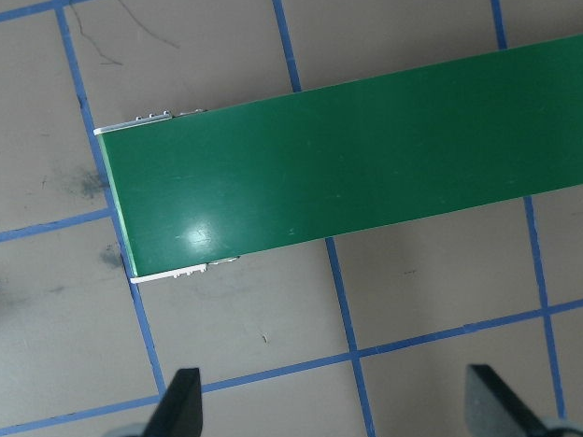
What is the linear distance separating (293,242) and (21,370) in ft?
1.251

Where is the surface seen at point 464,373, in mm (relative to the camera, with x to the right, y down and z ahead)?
(215, 193, 533)

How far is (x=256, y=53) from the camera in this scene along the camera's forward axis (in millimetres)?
494

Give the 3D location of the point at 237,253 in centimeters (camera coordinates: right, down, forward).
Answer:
(-5.5, 3.6, 44.3)

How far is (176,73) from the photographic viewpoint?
49.6 cm

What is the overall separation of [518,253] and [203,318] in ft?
1.275

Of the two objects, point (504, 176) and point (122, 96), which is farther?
point (122, 96)

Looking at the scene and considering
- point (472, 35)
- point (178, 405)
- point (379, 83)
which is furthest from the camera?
point (472, 35)

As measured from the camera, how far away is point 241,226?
17.33 inches

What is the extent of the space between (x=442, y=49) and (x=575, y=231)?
27.0cm

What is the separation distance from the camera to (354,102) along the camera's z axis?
0.425m

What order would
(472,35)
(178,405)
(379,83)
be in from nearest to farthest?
(178,405)
(379,83)
(472,35)

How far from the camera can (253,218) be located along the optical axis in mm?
439

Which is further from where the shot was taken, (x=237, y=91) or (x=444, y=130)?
(x=237, y=91)

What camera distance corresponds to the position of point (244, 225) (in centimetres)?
44.0

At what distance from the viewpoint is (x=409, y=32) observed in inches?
19.31

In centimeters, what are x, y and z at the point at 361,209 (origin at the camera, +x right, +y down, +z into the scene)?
(7.1, -0.9, 43.7)

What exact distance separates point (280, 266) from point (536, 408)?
0.370 metres

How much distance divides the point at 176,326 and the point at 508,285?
407 mm

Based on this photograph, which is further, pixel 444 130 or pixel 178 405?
pixel 444 130

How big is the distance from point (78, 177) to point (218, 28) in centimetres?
23.7

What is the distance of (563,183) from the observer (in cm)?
43.2

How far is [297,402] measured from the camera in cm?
53.7
